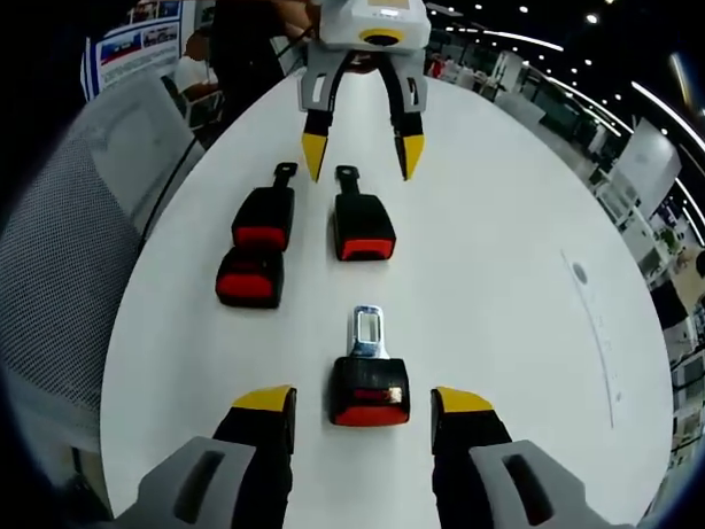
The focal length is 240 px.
What depth would a depth sensor at the camera report for the point at <379, 324>, in cm? Return JSON.
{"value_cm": 17.6}

Is it more than 320 cm from the camera to the point at <221, 127>? Return JSON.
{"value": false}

Quick one: how much further out is the point at <295, 150> than the point at <500, 241>, in cm? Return JSON.
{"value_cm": 5.6}

What's the depth of the point at <216, 214> in this frame, in cm? Return JSON.
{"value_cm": 24.1}

Which one is farther, camera-wise: the point at <535, 313> or the point at <519, 141>? Return JSON.
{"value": "point at <519, 141>"}

I'm wondering how far the point at <500, 241> is from the point at <379, 324>. Measure in cm. Return JSON.
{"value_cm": 21.4}

how far the point at <216, 214> from the point at <519, 141>
Measure in cm. Return JSON.
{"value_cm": 92.3}

